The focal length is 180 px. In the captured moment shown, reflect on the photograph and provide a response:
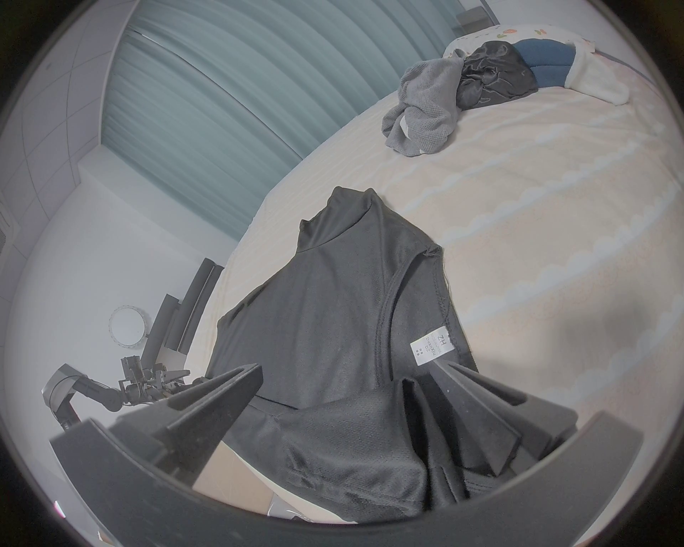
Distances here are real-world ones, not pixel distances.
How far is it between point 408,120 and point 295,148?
1.501 metres

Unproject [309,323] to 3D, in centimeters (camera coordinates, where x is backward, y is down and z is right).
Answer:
(-23.2, 6.4, -4.2)

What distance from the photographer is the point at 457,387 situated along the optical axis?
0.063 m

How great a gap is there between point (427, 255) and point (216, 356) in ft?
1.759

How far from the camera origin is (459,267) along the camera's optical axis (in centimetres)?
14.4

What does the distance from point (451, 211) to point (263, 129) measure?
177.3 centimetres

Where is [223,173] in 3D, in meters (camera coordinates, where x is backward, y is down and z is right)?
(-1.644, -1.083, -1.285)

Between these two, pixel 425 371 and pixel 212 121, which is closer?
pixel 425 371

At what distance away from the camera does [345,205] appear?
0.324 metres

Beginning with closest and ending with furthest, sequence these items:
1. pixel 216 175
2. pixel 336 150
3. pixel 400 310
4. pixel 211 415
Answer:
pixel 211 415
pixel 400 310
pixel 336 150
pixel 216 175

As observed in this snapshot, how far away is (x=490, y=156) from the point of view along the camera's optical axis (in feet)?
0.540

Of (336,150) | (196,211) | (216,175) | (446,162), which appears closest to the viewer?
(446,162)

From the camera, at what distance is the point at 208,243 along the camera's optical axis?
2.184 m

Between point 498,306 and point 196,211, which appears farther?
point 196,211

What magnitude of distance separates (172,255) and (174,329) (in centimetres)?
91.0

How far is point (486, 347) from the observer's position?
103 mm

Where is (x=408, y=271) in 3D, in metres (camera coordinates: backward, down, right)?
(-0.171, -0.003, 0.063)

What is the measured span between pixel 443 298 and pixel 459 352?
0.045 meters

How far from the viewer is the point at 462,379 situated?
6.4 centimetres

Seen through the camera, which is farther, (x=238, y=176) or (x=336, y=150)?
(x=238, y=176)

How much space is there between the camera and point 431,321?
0.452 ft

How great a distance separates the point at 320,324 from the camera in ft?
0.712

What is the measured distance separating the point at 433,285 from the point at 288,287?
0.787 feet
